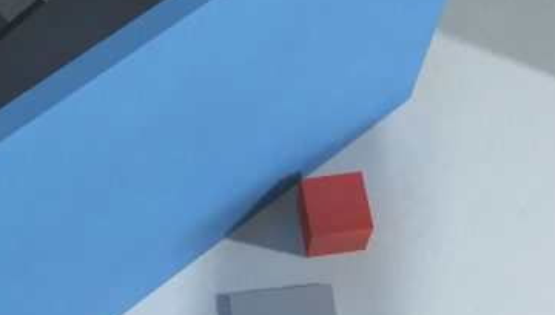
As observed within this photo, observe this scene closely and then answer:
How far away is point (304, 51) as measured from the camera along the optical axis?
15.91 inches

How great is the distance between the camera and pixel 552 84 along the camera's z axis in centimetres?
57.1

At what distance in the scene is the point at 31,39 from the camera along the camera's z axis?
1.823ft

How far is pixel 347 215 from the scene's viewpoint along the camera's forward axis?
0.496 m

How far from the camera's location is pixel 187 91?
0.357 m
